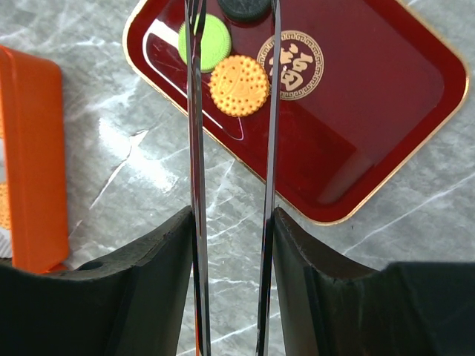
the orange cookie located at (x=239, y=84) offset from fingertips along pointing direction - 126mm.
the green cookie located at (x=205, y=42) L/R of the jaws - Left.
left/right shift for the red tray located at (x=370, y=96) - Right: 109mm.
forward gap from the gripper tips along the gripper's pointing direction to the red tray located at (x=370, y=96) - 122mm.
fingers to the green cookie located at (x=205, y=42) forward along the approach axis - 152mm.
the orange cookie located at (x=239, y=84) L-R distance from jaws - Right: 1mm.
